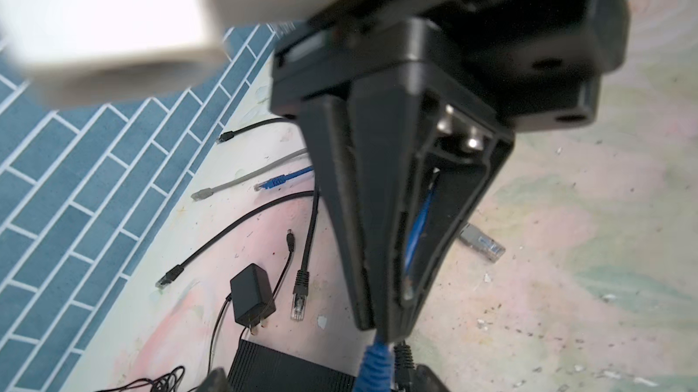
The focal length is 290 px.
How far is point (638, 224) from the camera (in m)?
0.18
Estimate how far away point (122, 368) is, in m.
0.39
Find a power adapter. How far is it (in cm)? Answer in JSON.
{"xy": [254, 305], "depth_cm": 28.7}
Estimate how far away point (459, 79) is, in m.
0.08
